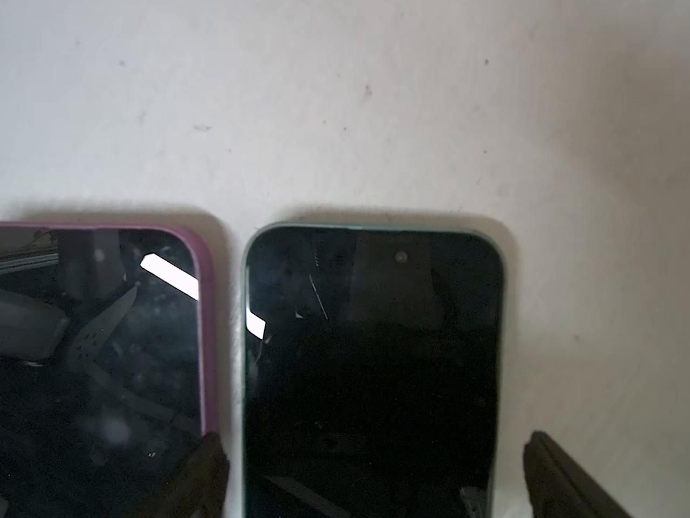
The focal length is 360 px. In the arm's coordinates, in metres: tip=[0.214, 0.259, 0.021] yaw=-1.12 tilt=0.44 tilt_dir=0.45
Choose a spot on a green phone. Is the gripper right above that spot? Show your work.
Green phone: at (373, 379)
Spot straight below the gripper: (372, 436)
Error right in the image ≈ 0.000 m
Error up in the image ≈ 0.016 m
Image right, in the arm's axes = (cos(yaw), sin(yaw)) = (cos(-1.12), sin(-1.12)) = (0.436, -0.900)
Image up, in the arm's axes = (-sin(yaw), cos(yaw)) = (0.900, 0.436)
Move = error right * image right + error up * image up = 0.000 * (0.436, -0.900) + 0.016 * (0.900, 0.436) = (0.014, 0.007) m
Goal = tip + move = (0.214, 0.259) + (0.014, 0.007) = (0.228, 0.266) m
Distance to move = sqrt(0.014^2 + 0.007^2) = 0.016 m
Lined up (within 0.02 m)? 0.016 < 0.02, so yes
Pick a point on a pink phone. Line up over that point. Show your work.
Pink phone: at (80, 379)
Spot straight below the gripper: (372, 436)
Error right in the image ≈ -0.084 m
Error up in the image ≈ 0.015 m
Image right, in the arm's axes = (cos(yaw), sin(yaw)) = (cos(-1.12), sin(-1.12)) = (0.436, -0.900)
Image up, in the arm's axes = (-sin(yaw), cos(yaw)) = (0.900, 0.436)
Move = error right * image right + error up * image up = -0.084 * (0.436, -0.900) + 0.015 * (0.900, 0.436) = (-0.023, 0.082) m
Goal = tip + move = (0.214, 0.259) + (-0.023, 0.082) = (0.191, 0.341) m
Distance to move = sqrt((-0.023)^2 + 0.082^2) = 0.085 m
Lined up before the move (within 0.02 m)? 0.085 >= 0.02, so no
